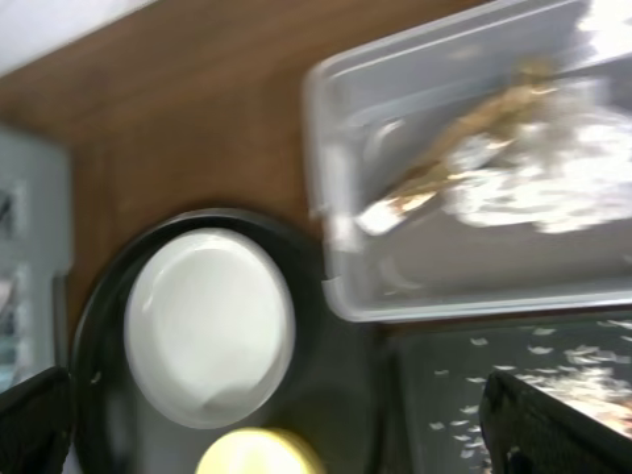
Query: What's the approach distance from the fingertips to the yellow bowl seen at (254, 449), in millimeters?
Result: The yellow bowl: 181 mm.
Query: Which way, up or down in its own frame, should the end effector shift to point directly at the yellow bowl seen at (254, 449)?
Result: Move the gripper down.
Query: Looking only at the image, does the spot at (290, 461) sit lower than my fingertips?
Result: Yes.
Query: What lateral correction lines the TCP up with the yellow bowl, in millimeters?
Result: About 19 mm left.
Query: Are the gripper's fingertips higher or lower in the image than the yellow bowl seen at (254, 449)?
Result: The gripper's fingertips are higher in the image.
